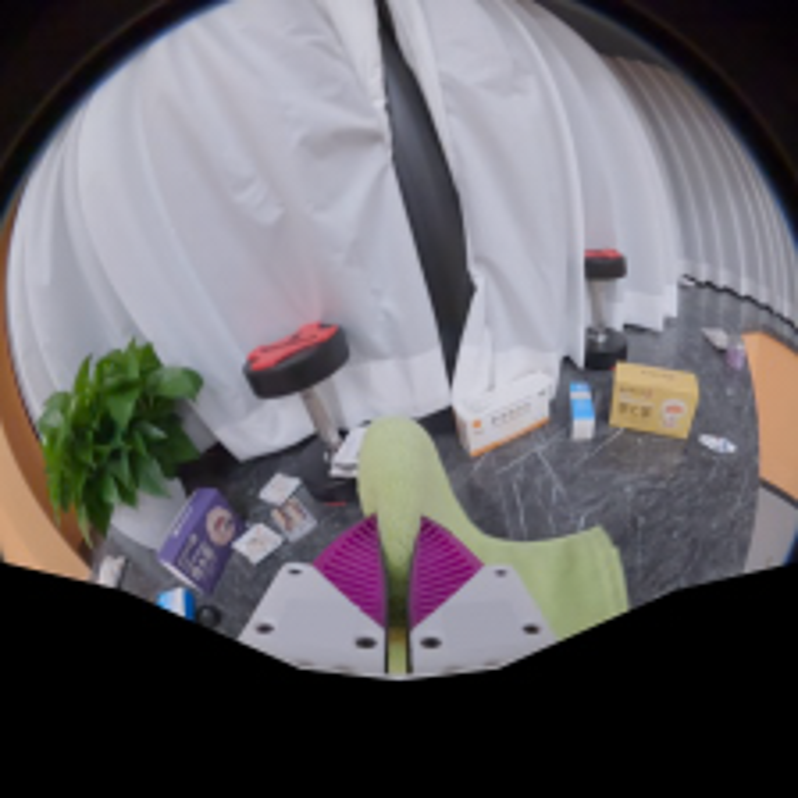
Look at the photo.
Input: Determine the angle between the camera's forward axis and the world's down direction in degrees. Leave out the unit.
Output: 60
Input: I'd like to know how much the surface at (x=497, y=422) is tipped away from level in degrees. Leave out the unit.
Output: 87
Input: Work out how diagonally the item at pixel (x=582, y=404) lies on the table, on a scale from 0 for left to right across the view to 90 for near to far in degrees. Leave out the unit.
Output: 60
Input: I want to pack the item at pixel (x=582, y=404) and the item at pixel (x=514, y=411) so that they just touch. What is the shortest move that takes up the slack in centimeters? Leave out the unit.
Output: 4
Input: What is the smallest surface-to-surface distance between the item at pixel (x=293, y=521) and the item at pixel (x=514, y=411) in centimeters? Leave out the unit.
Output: 28
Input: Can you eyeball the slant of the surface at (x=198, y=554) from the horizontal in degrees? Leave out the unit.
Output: 87
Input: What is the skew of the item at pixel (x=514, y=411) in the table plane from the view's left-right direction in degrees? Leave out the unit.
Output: 14
